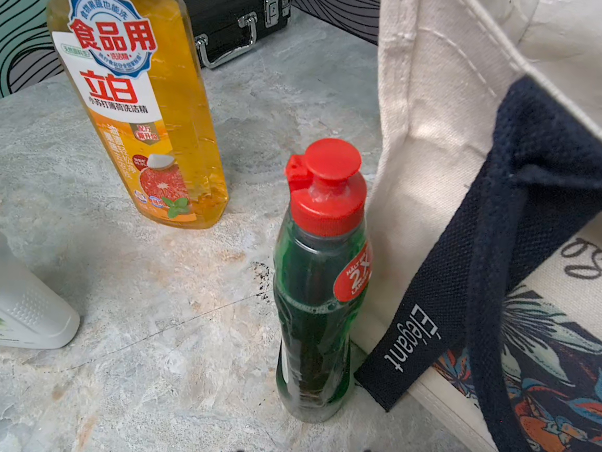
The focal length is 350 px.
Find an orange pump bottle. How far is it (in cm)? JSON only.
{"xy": [120, 25], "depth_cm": 22.0}
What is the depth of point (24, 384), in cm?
28.6
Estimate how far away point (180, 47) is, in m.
0.248
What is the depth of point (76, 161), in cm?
42.7
